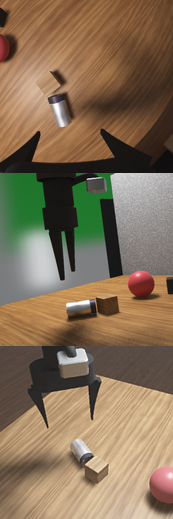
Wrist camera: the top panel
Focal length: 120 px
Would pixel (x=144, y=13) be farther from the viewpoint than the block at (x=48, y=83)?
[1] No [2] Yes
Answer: 2
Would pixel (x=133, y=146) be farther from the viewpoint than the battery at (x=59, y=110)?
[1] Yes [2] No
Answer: 1
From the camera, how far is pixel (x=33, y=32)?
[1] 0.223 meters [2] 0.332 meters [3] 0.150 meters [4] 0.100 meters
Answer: 1
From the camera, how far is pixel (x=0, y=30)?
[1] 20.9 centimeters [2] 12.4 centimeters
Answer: 1
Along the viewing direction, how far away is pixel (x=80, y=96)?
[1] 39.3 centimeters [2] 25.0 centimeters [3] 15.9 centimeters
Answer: 2
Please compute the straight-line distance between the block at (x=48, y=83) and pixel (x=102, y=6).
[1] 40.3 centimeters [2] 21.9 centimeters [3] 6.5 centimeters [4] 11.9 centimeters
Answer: 2
